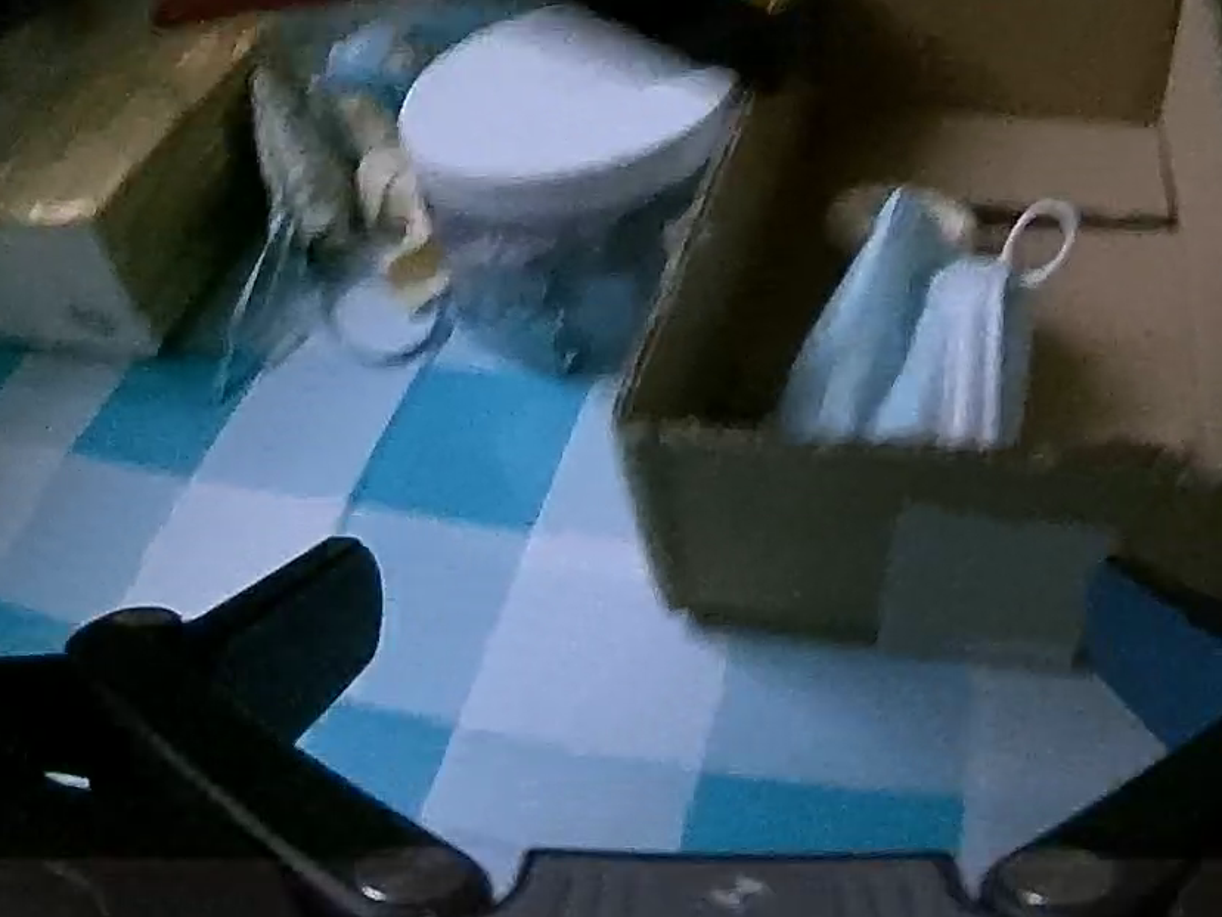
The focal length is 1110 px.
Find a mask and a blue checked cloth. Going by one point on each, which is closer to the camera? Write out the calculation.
Mask: at (911, 324), depth ≈ 26.0 cm
Blue checked cloth: at (557, 678), depth ≈ 23.1 cm
Compare the depths: 23.1 < 26.0
Answer: blue checked cloth
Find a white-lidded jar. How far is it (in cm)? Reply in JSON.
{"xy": [557, 132], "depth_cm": 27.6}
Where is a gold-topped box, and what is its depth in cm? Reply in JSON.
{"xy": [84, 176], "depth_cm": 30.7}
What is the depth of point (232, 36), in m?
0.37
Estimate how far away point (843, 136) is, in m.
0.38
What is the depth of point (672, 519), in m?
0.21
